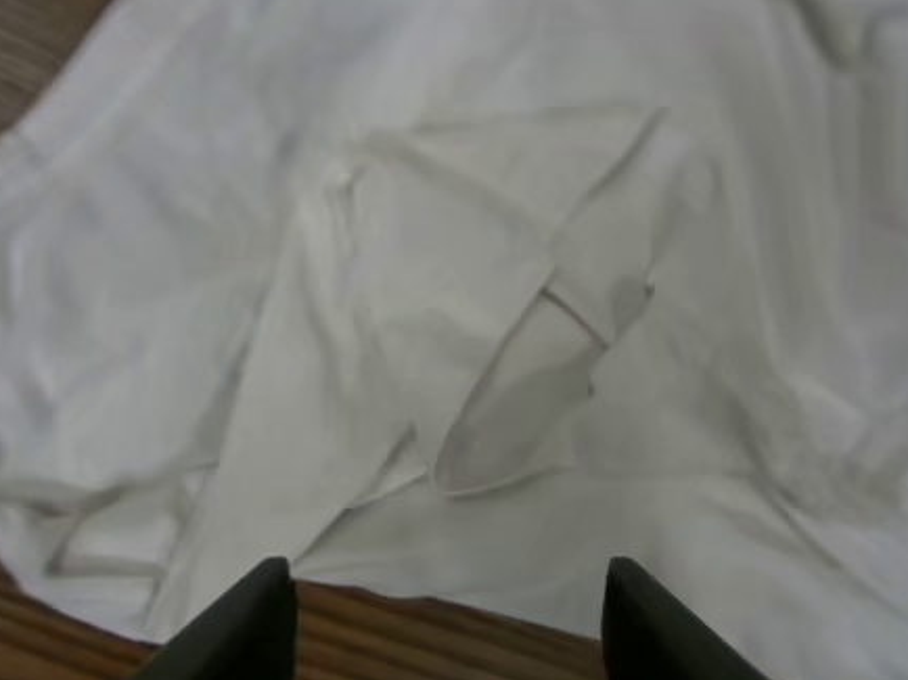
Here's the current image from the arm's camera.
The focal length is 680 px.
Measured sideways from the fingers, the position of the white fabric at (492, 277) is 0.012 m to the right.
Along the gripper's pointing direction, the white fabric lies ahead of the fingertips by 0.133 m.
